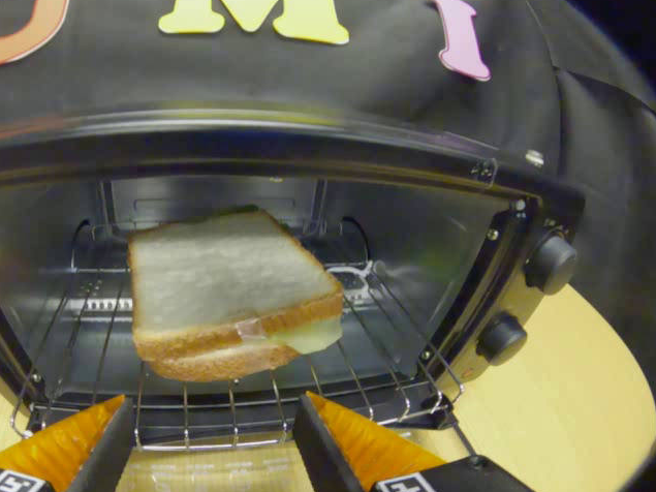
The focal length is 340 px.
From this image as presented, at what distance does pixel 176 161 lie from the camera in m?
0.082

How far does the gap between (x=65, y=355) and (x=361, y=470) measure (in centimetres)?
18.4

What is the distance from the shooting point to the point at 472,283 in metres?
0.177

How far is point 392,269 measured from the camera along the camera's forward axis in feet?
0.829

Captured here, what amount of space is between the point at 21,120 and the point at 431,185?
0.610 metres

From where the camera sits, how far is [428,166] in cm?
11.5

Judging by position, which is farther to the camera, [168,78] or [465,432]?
[168,78]

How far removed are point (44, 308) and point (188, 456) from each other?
0.439 feet

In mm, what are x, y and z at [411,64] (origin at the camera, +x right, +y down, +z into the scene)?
(205, -419, 582)

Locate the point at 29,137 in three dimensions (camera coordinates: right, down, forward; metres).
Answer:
(-0.076, -0.039, 0.061)

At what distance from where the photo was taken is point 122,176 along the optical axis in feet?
0.259

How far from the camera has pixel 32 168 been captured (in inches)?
2.56

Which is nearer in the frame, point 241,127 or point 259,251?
point 241,127

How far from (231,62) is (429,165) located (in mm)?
516

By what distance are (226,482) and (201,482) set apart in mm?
14

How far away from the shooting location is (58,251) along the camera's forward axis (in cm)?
16.7

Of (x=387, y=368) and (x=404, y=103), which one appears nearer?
(x=387, y=368)

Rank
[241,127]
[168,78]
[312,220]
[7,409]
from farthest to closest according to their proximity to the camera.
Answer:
[168,78] > [312,220] > [7,409] > [241,127]

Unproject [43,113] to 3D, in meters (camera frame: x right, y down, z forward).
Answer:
(-0.427, -0.280, 0.369)

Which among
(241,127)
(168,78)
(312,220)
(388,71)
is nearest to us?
(241,127)

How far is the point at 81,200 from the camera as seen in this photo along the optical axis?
0.711 ft

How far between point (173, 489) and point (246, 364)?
10.0cm

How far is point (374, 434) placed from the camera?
107 mm
